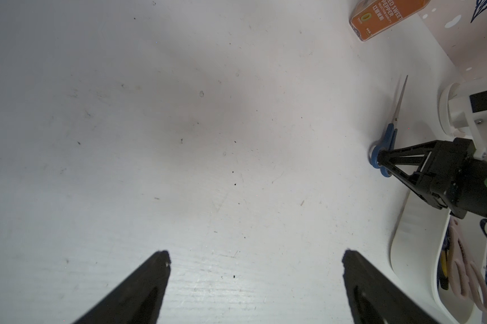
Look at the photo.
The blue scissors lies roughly 12.2 in from the fingertips.
